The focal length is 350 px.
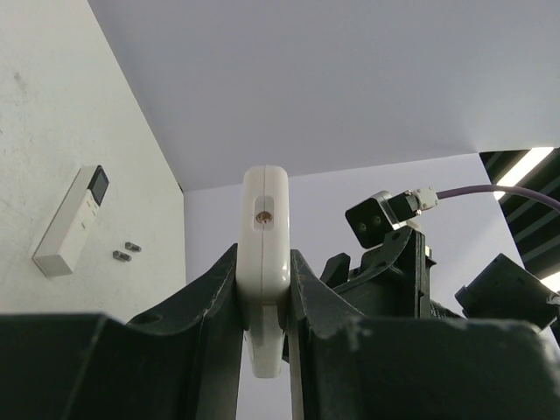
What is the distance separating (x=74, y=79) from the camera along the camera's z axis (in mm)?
434

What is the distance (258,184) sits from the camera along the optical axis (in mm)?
119

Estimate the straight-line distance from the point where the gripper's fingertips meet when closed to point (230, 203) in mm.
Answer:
878

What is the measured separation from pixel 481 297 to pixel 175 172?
2.730 feet

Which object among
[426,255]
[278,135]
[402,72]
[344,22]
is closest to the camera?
[426,255]

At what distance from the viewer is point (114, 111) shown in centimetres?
55.2

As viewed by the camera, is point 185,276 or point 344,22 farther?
point 185,276

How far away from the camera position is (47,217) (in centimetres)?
33.7

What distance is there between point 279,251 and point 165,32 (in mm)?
633

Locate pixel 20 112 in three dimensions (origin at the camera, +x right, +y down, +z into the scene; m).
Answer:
(-0.243, -0.096, 0.321)

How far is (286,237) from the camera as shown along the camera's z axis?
0.360 ft

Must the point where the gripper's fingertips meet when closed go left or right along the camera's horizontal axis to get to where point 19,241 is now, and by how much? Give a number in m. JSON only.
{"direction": "left", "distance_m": 0.219}

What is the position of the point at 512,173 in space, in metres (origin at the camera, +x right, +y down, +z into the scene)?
(1.493, -0.257, 2.170)

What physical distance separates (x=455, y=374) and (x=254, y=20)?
68.0cm

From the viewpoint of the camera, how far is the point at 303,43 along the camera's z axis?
0.66 meters

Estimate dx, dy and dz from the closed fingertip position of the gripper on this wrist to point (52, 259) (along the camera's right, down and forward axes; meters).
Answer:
(-0.201, 0.024, 0.162)

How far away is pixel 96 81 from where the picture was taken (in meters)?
0.50

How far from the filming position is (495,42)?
2.343 ft

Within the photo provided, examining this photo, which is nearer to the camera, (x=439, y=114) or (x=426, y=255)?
(x=426, y=255)

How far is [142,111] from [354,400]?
2.678 ft

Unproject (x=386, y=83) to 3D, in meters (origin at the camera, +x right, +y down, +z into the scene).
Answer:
(0.245, -0.295, 0.775)

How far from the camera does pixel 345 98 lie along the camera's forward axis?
797 mm

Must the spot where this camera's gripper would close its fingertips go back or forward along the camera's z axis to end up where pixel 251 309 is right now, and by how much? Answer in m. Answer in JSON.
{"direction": "back", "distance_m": 0.067}

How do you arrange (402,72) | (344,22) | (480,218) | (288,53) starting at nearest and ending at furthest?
(344,22)
(288,53)
(402,72)
(480,218)

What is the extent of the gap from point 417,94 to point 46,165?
0.77 metres

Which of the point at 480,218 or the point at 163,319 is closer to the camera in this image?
the point at 163,319

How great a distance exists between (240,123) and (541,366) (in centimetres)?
83.0
